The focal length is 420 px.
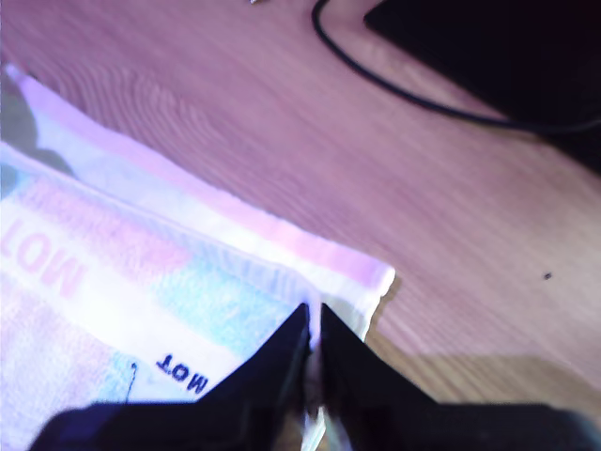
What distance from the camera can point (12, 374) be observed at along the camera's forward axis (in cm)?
16.9

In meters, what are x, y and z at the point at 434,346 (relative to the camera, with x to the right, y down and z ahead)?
(0.055, 0.051, 0.183)

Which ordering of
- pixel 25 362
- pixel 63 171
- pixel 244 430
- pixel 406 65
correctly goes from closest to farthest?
pixel 244 430 → pixel 25 362 → pixel 63 171 → pixel 406 65

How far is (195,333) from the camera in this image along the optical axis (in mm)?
177

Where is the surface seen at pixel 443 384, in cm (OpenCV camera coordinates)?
(5.7, 6.5, 17.6)

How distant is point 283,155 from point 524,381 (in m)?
0.153

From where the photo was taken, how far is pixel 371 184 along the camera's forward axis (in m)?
0.219

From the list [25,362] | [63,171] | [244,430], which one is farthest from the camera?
[63,171]

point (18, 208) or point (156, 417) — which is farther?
point (18, 208)

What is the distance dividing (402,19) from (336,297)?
186mm

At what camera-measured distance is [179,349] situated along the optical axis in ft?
0.570

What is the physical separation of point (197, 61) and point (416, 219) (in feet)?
0.524

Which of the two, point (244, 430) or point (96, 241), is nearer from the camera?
point (244, 430)

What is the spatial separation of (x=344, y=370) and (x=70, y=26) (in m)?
0.283

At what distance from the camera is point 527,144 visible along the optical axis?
0.763ft

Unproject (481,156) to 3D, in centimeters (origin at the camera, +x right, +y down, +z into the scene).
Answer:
(9.3, -3.8, 22.9)

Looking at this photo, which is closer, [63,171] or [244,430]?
[244,430]

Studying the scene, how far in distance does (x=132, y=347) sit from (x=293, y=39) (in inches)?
7.86

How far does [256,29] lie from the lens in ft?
0.884

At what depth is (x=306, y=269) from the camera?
7.69 inches

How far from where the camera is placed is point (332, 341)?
0.102 meters

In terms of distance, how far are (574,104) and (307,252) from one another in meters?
0.172

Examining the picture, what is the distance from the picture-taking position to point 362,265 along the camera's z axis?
0.647ft
